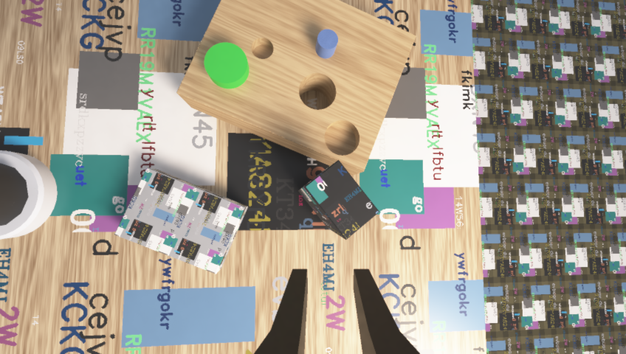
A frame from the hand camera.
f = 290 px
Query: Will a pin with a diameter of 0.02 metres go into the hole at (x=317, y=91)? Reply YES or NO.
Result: YES
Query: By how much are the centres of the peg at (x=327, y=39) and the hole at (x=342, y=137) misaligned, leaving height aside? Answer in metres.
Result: 0.10 metres
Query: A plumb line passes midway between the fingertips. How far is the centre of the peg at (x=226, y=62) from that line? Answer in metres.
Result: 0.18 metres
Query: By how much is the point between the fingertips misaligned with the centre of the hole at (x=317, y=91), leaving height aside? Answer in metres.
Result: 0.15 metres
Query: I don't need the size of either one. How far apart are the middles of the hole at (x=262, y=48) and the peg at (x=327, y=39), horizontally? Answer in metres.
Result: 0.07 metres
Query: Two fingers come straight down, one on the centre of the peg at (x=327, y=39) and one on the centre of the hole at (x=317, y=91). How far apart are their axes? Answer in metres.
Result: 0.05 metres
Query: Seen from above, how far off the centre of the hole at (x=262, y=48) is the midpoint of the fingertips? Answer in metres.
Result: 0.19 metres
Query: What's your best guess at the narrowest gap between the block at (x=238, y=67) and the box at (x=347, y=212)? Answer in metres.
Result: 0.01 metres
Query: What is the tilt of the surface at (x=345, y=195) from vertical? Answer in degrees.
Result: 90 degrees
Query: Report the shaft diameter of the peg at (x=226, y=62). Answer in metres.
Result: 0.04 metres
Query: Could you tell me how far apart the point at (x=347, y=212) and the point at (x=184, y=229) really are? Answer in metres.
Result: 0.17 metres
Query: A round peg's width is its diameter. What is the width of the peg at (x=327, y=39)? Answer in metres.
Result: 0.02 metres
